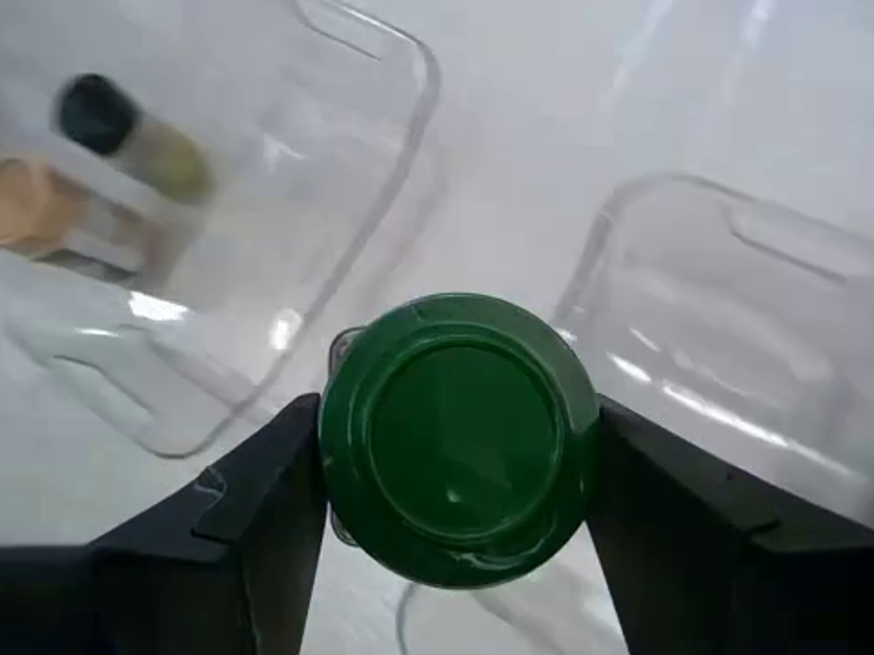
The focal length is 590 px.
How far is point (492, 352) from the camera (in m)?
0.09
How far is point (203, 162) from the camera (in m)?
0.45
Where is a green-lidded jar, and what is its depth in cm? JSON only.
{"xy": [459, 437], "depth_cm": 9.1}
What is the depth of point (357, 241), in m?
0.41
